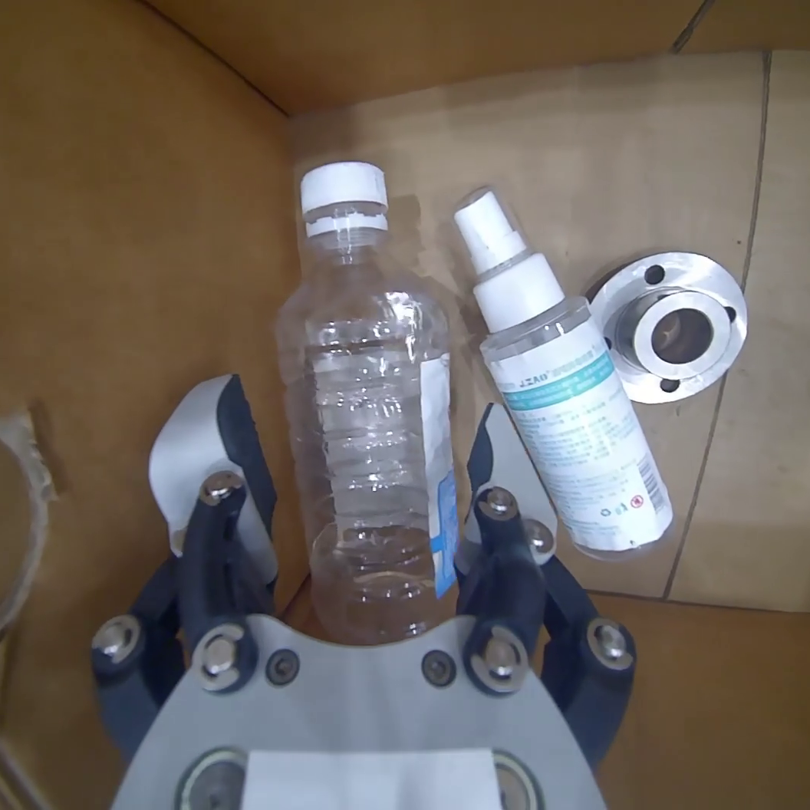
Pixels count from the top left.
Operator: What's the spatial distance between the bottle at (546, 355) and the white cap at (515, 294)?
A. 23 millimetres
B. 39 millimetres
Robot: A
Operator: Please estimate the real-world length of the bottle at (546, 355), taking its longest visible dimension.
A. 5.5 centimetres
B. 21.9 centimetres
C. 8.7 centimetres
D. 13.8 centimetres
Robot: D
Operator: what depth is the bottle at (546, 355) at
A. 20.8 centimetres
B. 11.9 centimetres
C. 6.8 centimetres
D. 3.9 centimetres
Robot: B
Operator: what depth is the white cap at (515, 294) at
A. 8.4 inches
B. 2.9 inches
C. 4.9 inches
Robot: C
